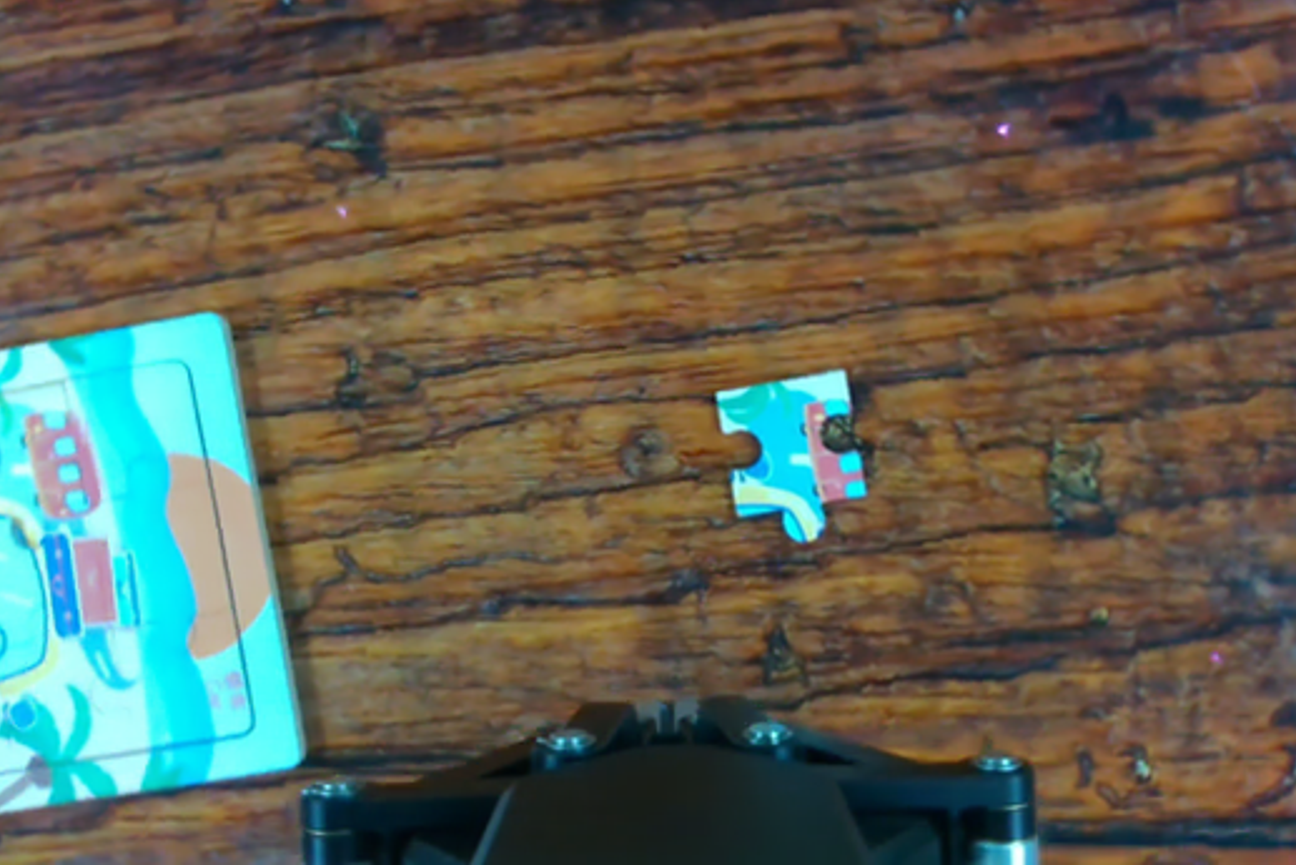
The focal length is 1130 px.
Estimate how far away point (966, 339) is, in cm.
35.4
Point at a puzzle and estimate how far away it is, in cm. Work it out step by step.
Pixel: (803, 475)
Edge pixels: (780, 383), (808, 541)
Size in the image = √((808 − 780)² + (541 − 383)²) = 160 px
Physical size ≈ 5.1 cm
Depth = focal length × physical size ÷ size in the image = 1130 × 5.1 ÷ 160 = 36.0 cm
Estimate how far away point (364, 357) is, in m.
0.36
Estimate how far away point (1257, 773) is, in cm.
35.5
